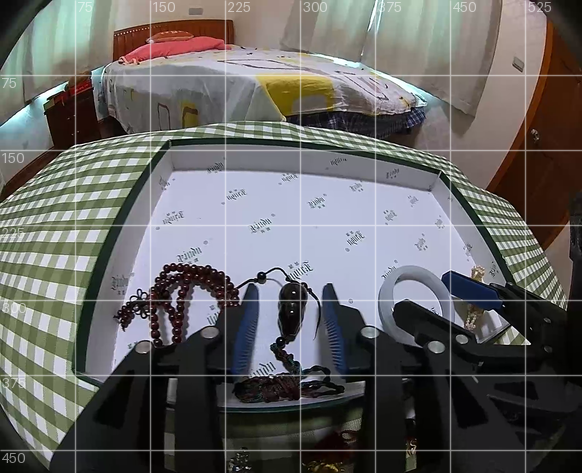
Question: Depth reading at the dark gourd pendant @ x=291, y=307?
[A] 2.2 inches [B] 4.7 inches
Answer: B

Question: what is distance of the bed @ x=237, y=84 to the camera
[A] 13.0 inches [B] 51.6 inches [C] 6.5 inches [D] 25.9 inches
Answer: A

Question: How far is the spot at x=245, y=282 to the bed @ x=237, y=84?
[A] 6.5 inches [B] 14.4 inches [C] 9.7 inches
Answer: B

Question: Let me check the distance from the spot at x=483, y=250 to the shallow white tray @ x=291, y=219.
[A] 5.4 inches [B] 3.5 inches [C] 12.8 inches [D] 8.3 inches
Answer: D

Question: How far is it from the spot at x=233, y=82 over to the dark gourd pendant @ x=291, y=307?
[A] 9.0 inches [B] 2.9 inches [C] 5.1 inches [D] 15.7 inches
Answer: D

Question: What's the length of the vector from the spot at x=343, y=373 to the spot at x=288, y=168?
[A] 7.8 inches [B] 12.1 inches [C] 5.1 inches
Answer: A

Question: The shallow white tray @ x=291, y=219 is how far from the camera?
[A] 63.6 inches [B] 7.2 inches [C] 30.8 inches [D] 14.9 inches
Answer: B

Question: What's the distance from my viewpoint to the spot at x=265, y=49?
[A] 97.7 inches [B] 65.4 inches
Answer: B

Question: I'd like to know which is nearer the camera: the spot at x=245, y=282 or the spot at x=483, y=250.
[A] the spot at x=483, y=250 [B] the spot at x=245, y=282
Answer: B

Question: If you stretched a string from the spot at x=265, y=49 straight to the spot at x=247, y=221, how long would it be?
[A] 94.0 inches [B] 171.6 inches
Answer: A

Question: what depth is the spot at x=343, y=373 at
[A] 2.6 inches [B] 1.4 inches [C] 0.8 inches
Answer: A

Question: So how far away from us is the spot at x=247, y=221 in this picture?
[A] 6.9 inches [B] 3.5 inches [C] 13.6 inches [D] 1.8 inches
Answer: A

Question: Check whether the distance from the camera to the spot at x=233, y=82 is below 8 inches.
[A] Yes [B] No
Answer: B

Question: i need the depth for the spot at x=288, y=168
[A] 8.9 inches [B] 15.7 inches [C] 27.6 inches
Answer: A

